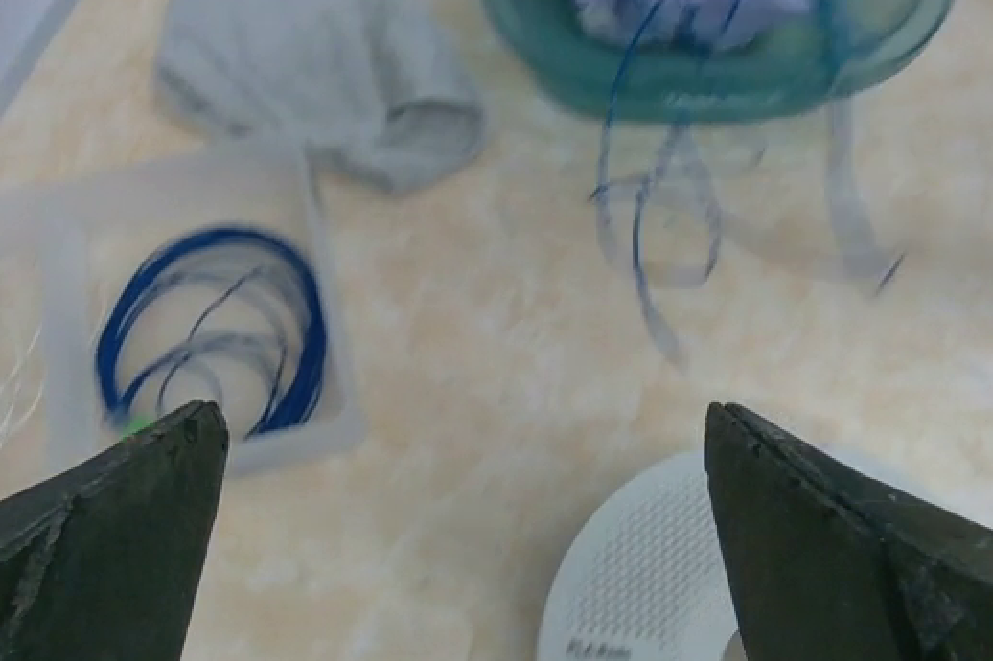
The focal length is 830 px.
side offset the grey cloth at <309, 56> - left 0.091 m
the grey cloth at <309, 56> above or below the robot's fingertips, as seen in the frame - above
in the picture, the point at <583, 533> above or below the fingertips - below
